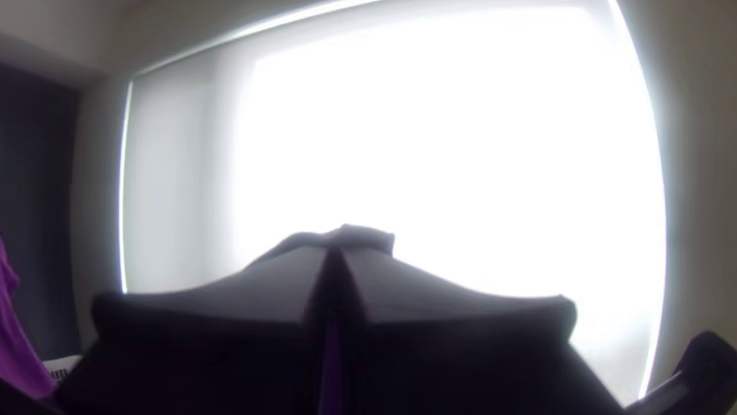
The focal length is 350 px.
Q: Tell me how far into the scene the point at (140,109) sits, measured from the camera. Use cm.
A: around 116.6 cm
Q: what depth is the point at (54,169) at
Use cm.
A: around 123.7 cm
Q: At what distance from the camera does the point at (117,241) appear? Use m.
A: around 1.199 m
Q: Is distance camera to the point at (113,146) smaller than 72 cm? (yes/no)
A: no
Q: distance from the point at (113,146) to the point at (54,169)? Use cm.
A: around 50.6 cm
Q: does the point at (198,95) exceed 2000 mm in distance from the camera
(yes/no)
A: no
